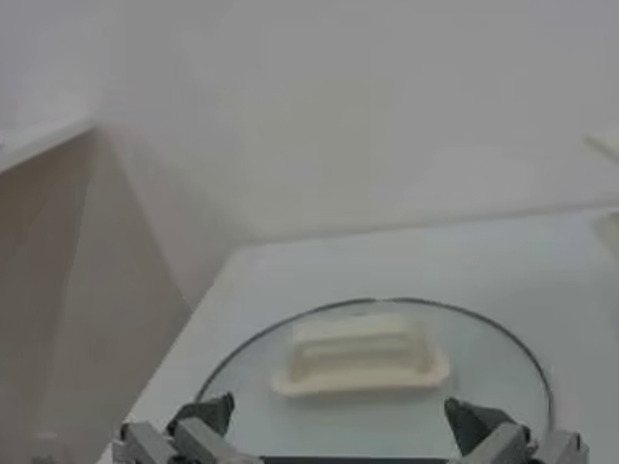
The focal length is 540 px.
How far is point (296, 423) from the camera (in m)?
0.417
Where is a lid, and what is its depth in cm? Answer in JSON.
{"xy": [368, 356], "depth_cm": 39.3}
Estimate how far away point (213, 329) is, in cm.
56.6
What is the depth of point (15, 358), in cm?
93.1
